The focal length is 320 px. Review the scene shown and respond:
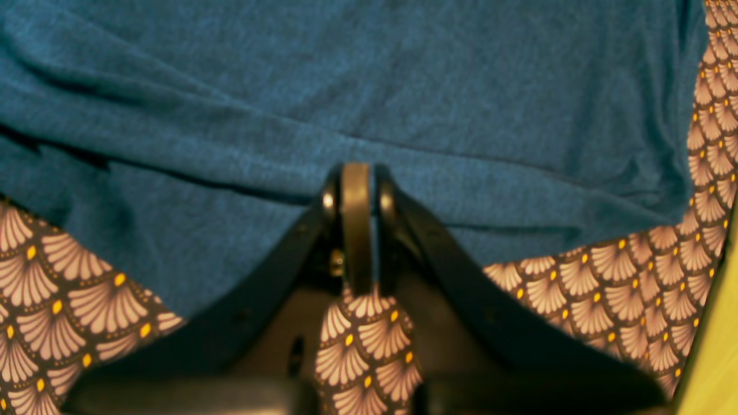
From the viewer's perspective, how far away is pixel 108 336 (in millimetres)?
146

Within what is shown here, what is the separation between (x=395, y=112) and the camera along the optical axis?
6.88 inches

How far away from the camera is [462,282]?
0.066 metres

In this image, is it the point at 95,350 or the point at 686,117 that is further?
the point at 686,117

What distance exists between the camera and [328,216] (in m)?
0.091

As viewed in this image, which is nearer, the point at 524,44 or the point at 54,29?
the point at 54,29

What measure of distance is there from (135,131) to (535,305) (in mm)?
241

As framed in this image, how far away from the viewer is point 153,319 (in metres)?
0.151

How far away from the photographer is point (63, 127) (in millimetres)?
133

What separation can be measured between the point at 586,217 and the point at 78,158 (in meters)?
0.278

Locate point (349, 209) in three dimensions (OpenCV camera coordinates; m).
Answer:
(-0.006, 0.000, 0.095)

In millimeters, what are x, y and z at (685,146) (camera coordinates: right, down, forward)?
(226, -44, 223)

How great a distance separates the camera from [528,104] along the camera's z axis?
0.192m

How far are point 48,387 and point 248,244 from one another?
10.8cm

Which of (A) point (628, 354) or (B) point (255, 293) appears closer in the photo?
(B) point (255, 293)

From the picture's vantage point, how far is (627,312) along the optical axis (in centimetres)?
21.9

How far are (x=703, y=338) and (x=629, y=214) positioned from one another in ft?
0.433

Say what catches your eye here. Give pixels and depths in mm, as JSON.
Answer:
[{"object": "blue fabric", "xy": [403, 75], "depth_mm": 175}]
